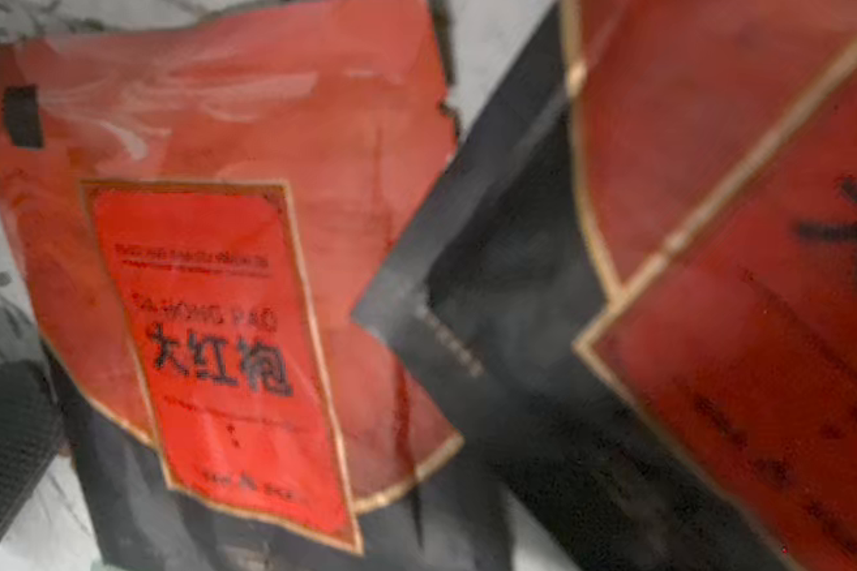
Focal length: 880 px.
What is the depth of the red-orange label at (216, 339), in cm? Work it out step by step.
True size ≈ 4.9 cm
Edge pixels: (184, 185), (254, 516)
Apparent size = √((254 - 184)² + (516 - 185)²) = 338 px
Depth = focal length × true size / apparent size = 880 × 4.9 / 338 = 12.8 cm
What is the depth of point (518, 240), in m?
0.089
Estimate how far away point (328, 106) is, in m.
0.099
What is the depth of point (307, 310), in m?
0.110
